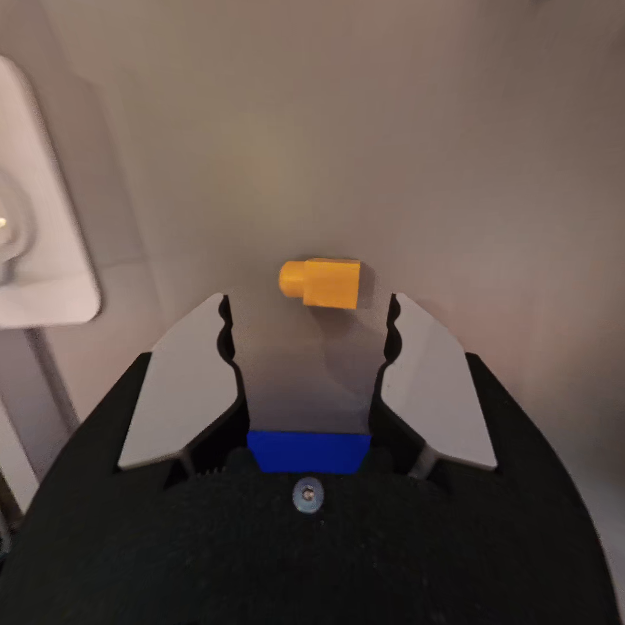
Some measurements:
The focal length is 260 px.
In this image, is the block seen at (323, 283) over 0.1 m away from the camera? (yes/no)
yes
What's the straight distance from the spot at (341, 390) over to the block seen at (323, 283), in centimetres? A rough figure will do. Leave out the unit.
11
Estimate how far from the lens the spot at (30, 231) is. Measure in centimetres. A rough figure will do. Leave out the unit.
25
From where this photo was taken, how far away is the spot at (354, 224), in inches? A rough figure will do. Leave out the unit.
8
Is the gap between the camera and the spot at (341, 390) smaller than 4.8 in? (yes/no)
no
